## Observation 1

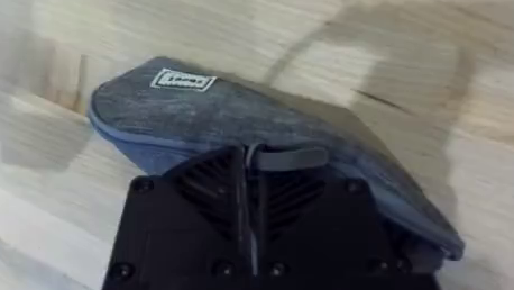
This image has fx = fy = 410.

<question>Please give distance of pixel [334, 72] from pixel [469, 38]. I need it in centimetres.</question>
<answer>about 8.1 cm</answer>
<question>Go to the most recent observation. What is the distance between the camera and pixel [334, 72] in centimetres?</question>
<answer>about 26.6 cm</answer>
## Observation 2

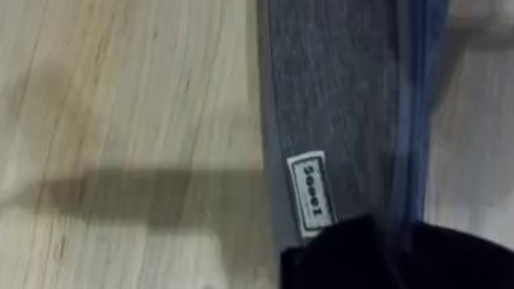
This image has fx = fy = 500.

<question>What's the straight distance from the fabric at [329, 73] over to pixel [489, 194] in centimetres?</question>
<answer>about 12.6 cm</answer>
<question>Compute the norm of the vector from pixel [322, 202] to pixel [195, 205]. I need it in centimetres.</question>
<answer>about 7.3 cm</answer>
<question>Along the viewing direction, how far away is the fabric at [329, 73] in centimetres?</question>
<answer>about 22.2 cm</answer>
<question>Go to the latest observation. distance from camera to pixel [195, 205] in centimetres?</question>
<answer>about 26.2 cm</answer>
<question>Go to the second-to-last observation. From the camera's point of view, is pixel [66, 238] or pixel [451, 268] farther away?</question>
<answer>pixel [66, 238]</answer>
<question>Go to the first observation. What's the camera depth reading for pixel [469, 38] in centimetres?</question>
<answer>about 24.4 cm</answer>
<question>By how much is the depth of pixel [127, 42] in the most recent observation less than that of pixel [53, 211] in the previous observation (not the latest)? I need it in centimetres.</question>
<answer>6.7 cm</answer>
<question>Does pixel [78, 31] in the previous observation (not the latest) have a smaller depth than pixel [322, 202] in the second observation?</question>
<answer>no</answer>
